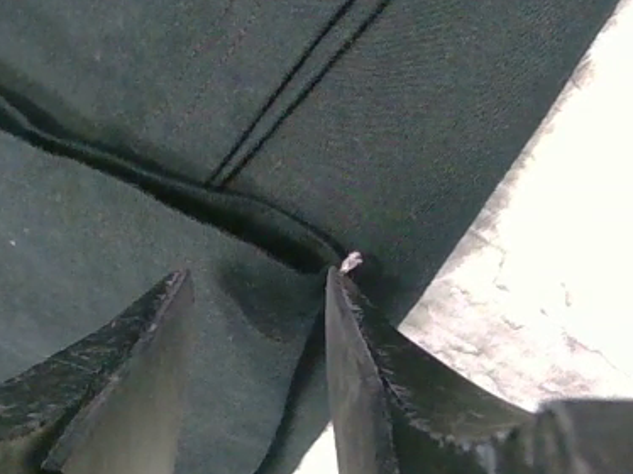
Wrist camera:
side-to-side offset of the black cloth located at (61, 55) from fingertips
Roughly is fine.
2 inches left
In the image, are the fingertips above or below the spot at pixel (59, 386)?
above
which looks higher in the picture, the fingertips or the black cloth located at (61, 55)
the black cloth located at (61, 55)
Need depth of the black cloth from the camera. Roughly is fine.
7 inches
